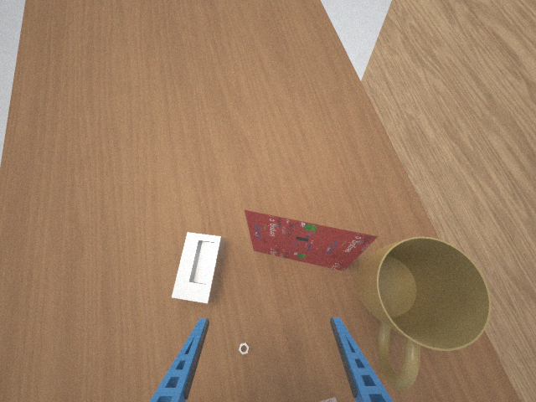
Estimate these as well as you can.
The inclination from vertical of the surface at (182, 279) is 90°.
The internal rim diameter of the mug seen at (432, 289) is 7.6 centimetres.
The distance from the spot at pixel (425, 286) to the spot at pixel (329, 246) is 11.4 centimetres.
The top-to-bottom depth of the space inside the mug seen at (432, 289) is 8.3 centimetres.
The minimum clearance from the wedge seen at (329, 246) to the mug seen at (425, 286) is 0.9 centimetres.
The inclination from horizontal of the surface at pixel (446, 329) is 88°.
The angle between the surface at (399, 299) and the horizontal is 0°.
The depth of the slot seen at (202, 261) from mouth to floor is 1.3 centimetres.
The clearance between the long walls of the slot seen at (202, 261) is 2.0 centimetres.
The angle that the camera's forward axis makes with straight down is 19°.
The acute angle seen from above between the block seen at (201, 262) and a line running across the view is 82°.
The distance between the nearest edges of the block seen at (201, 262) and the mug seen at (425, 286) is 15.0 centimetres.
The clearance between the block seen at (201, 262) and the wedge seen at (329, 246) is 3.6 centimetres.
